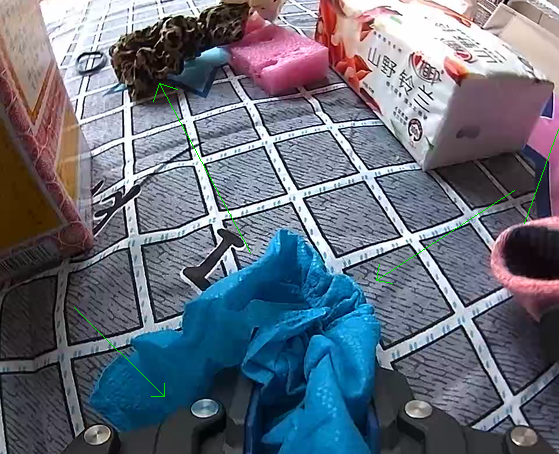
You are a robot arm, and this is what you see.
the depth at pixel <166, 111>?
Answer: Roughly 21.9 centimeters
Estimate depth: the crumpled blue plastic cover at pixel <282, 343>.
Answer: Roughly 9.1 centimeters
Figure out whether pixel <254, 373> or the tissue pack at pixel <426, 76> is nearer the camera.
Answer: Pixel <254, 373>
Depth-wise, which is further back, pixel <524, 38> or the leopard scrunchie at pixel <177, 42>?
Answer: Pixel <524, 38>
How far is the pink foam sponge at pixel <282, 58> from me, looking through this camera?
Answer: Roughly 21.9 centimeters
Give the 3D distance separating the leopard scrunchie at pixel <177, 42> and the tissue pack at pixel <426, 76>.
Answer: Roughly 16.5 centimeters
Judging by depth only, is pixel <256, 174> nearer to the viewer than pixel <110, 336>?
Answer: No
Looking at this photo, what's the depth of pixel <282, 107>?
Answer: Roughly 21.4 centimeters
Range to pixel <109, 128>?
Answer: Roughly 21.3 centimeters
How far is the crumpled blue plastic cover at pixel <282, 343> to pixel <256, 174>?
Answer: Roughly 10.7 centimeters
